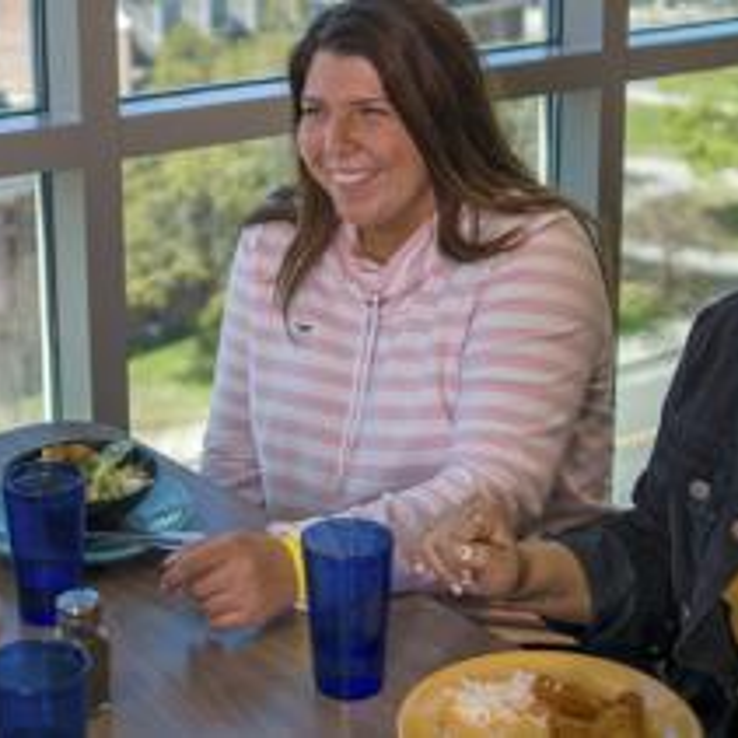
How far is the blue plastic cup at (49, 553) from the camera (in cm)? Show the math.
Endpoints: (42, 460), (48, 626)
Real size ≈ 14.5 cm
Apparent size = √((48 − 42)² + (626 − 460)²) = 166 px
Focal length ≈ 1780 px
Depth = focal length × real size ÷ apparent size = 1780 × 14.5 ÷ 166 = 155.5 cm
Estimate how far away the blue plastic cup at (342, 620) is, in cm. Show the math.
Endpoints: (346, 517), (346, 701)
Real size ≈ 14.4 cm
Apparent size = 701 − 517 = 184 px
Depth = focal length × real size ÷ apparent size = 1780 × 14.4 ÷ 184 = 139.3 cm
